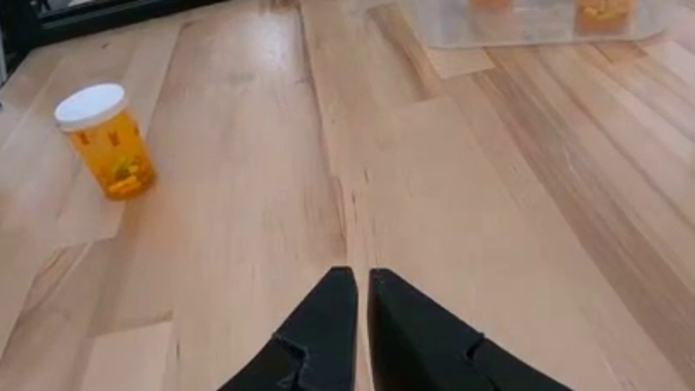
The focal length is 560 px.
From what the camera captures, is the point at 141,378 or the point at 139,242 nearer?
the point at 141,378

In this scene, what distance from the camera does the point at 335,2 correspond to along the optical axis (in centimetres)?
59.0

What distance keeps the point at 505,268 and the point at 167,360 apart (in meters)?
0.17

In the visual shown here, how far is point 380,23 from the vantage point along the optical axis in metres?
0.53

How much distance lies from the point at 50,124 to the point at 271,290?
1.071ft

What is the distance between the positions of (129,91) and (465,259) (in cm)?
37.2

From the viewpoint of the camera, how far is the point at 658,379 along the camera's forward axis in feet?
0.71

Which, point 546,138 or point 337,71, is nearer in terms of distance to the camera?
point 546,138

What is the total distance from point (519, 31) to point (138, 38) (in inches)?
16.39

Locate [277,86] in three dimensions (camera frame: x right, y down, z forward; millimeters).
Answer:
(-59, -91, 464)

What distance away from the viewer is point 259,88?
466 mm

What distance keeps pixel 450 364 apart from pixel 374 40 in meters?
0.46

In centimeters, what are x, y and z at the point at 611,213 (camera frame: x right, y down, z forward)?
(13.2, 0.9, 28.7)

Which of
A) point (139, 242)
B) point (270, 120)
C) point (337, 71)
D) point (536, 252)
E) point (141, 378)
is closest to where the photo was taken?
point (141, 378)

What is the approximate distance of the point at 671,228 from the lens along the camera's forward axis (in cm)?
27.2

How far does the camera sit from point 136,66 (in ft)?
1.82

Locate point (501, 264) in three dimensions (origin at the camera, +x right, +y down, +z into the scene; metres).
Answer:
(0.074, 0.033, 0.272)

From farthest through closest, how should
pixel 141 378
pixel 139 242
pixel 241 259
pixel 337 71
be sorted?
pixel 337 71, pixel 139 242, pixel 241 259, pixel 141 378

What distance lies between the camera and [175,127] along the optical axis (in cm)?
43.9

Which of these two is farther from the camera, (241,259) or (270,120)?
(270,120)

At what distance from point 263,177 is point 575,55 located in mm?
245

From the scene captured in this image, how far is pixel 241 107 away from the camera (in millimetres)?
445

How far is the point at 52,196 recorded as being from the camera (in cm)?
39.0
